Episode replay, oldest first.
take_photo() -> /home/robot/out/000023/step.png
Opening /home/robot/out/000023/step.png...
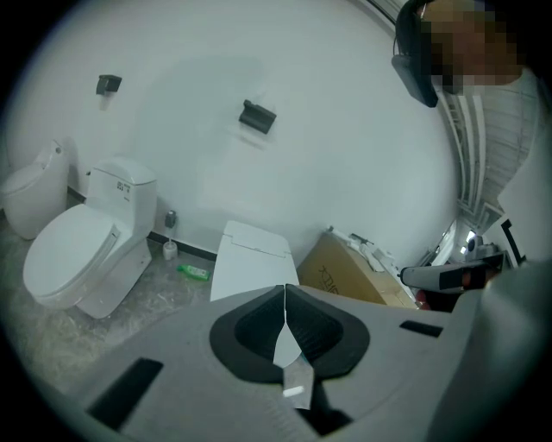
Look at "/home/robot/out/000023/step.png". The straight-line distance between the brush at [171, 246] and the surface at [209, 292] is 17.4 inches.
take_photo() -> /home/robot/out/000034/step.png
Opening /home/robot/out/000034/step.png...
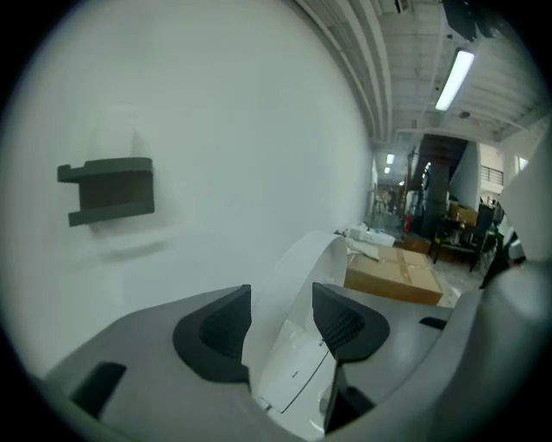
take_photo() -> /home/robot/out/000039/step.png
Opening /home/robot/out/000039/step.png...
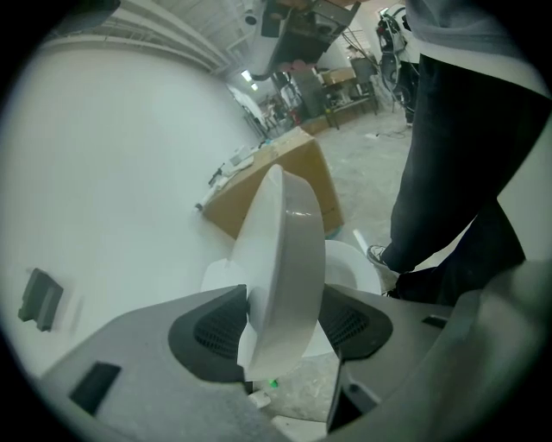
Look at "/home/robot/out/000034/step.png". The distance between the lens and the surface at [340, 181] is 42.3 inches.
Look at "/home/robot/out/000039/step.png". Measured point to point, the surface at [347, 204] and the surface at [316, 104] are 115.2 inches apart.
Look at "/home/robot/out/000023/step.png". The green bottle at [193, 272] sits 31.3 inches from the camera.
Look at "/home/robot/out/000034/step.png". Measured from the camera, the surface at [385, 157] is 132.8 inches away.
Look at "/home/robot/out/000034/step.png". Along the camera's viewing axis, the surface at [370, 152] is 108.9 inches out.
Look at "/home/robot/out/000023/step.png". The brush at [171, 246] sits 31.4 inches from the camera.
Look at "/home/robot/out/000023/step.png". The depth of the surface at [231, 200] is 31.5 inches.
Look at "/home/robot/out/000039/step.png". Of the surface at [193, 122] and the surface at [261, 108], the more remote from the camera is the surface at [261, 108].
